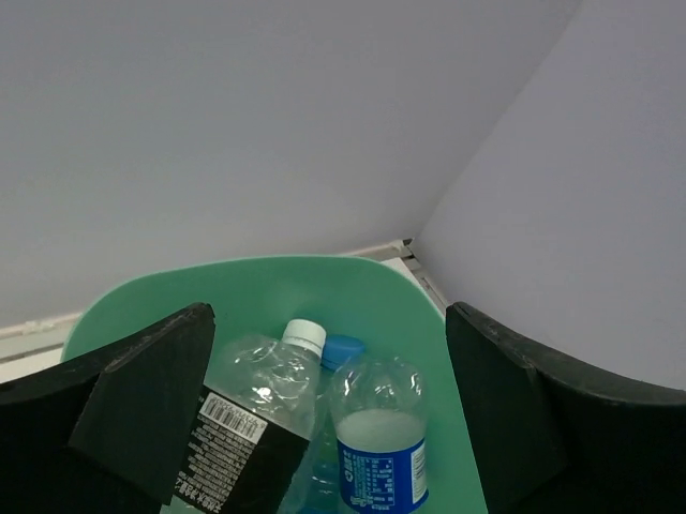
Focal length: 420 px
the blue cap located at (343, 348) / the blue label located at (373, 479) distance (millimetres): 88
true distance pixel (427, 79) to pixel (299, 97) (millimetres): 152
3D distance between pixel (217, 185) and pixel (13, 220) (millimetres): 167
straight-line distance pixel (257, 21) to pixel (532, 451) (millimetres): 327
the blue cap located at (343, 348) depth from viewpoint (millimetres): 297
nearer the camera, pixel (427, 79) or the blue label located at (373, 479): blue label located at (373, 479)
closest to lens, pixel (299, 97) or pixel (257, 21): pixel (257, 21)
